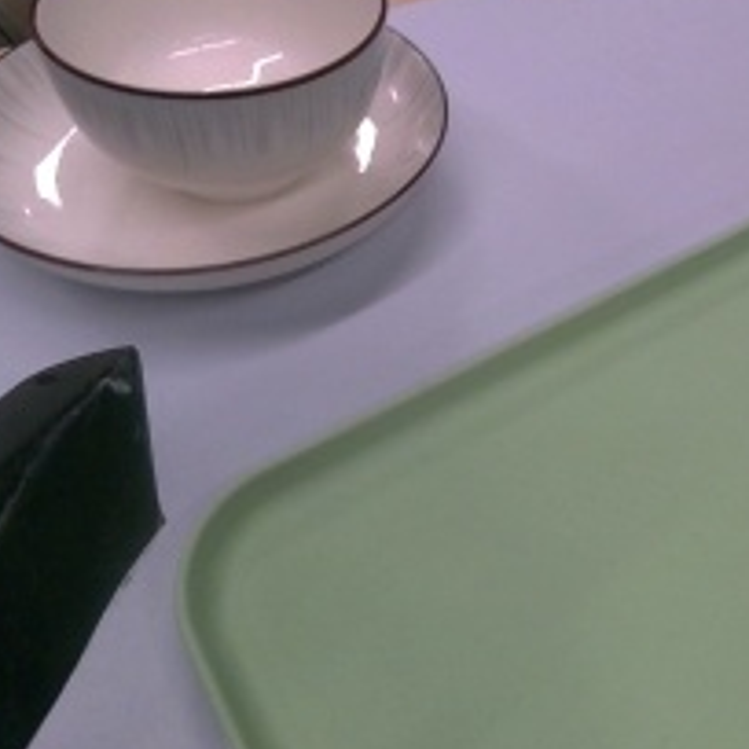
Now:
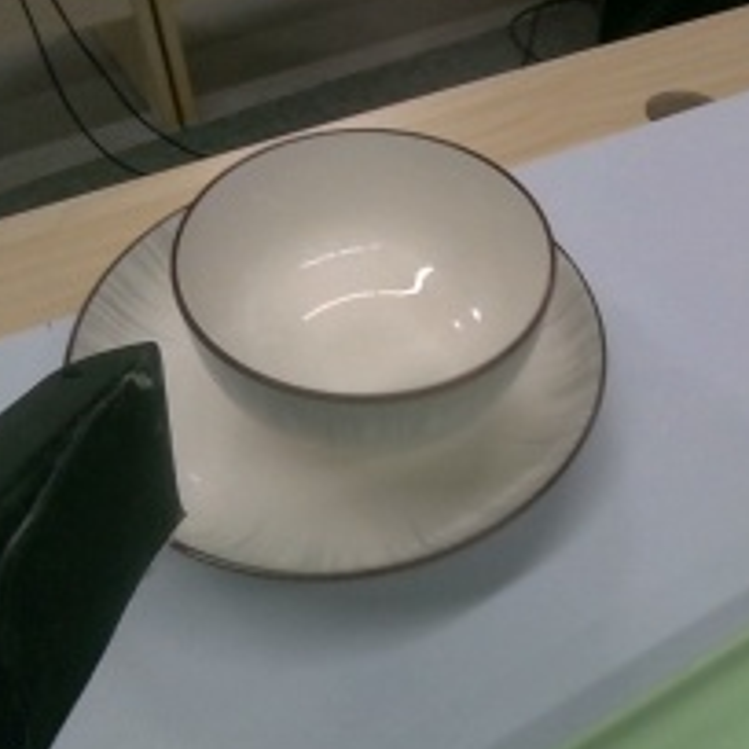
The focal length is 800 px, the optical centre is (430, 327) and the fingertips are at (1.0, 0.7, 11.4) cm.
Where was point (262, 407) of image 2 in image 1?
[118, 122]
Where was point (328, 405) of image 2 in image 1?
[172, 106]
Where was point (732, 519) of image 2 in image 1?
[565, 251]
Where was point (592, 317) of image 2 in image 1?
[436, 86]
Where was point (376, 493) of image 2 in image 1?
[242, 235]
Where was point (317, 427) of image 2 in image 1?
[169, 141]
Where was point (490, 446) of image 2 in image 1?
[346, 197]
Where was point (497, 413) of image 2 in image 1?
[353, 176]
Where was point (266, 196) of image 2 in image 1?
out of view
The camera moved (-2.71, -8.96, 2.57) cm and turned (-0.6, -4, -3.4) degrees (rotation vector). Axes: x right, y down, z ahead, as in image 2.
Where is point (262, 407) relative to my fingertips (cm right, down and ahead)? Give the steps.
In image 1: (118, 122)
Lens distortion: small
Corrected for the turn = (118, 122) rotated by (0.6, 4, 3.4) degrees = (192, 102)
Shift in y = 102 - 407 = -305 px
Pixels from centre = 102 - 327 = -225 px
Depth = (focal length * move down - pixels from centre * move ahead) / shift = (800 * (-8.96) - (-225) * 2.57) / (-305) = (-7168 - (-578.25)) / (-305) = -6589.75 / (-305) = 21.6 cm
Right of the camera = (x - centre x) * depth / focal length = (262 - 430) * 21.6 / 800 = -4.5 cm
Down from the camera = (y - centre y) * depth / focal length = (407 - 327) * 21.6 / 800 = 2.2 cm
From the fingertips = (right, down, depth) - fingertips = (-4.5, 2.2, 21.6) - (1.0, 0.7, 11.4) = (-5.5, 1.5, 10.2) cm
Between the fingers? no
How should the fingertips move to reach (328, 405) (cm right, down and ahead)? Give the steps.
In image 1: (172, 106)
Lens distortion: small
Corrected for the turn = (172, 106) rotated by (0.6, 4, 3.4) degrees = (245, 88)
Shift in y = 88 - 405 = -317 px
Pixels from centre = 88 - 327 = -239 px
Depth = (focal length * move down - pixels from centre * move ahead) / shift = (800 * (-8.96) - (-239) * 2.57) / (-317) = (-7168 - (-614.23)) / (-317) = -6553.77 / (-317) = 20.7 cm
Right of the camera = (x - centre x) * depth / focal length = (328 - 430) * 20.7 / 800 = -2.6 cm
Down from the camera = (y - centre y) * depth / focal length = (405 - 327) * 20.7 / 800 = 2.0 cm
From the fingertips = (right, down, depth) - fingertips = (-2.6, 2.0, 20.7) - (1.0, 0.7, 11.4) = (-3.6, 1.3, 9.3) cm
Between the fingers? no
